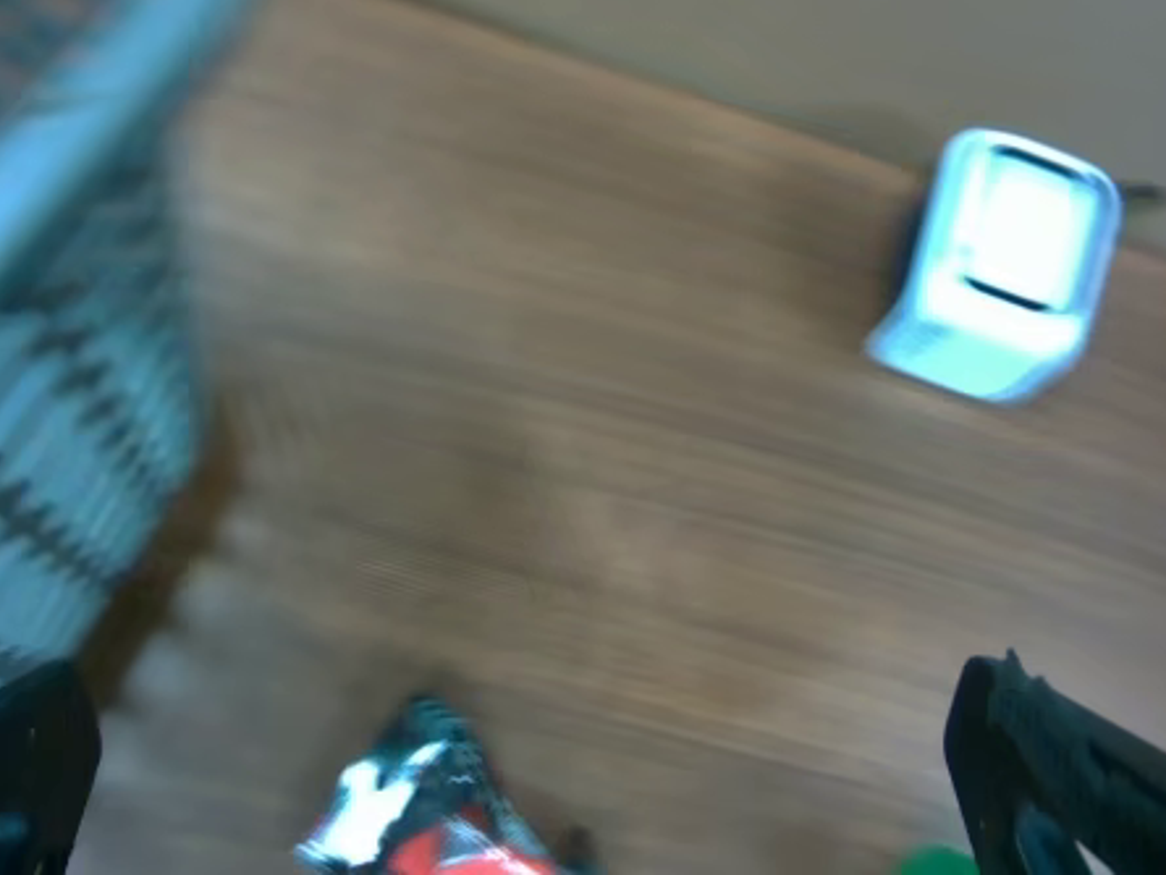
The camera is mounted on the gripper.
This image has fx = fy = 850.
Suppose you stand behind the camera facing the same way. Which shoulder, right or left, is the white barcode scanner farther from?

left

In a left-to-right scan of the image, is the white barcode scanner met before or after the midpoint?

after

